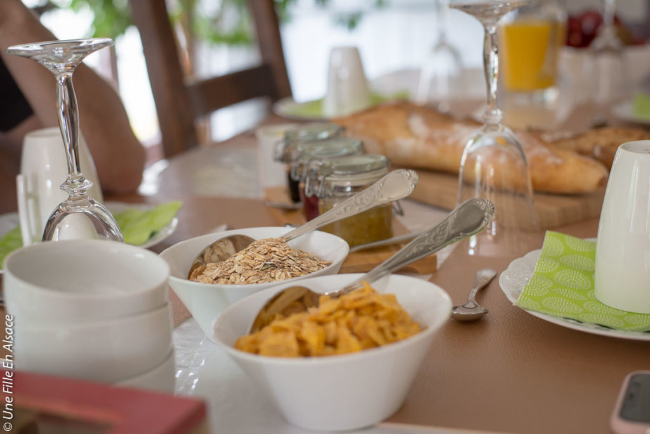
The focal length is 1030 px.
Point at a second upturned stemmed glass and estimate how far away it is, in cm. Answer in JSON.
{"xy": [75, 184], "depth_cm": 77.6}
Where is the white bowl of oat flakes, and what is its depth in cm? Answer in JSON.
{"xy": [232, 293], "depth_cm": 72.6}
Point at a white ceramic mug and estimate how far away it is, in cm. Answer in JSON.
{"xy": [47, 179], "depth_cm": 95.6}
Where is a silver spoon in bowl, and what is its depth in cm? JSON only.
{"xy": [407, 254], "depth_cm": 73.3}
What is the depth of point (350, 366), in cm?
61.2
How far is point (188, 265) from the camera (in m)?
0.801
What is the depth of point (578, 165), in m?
1.070
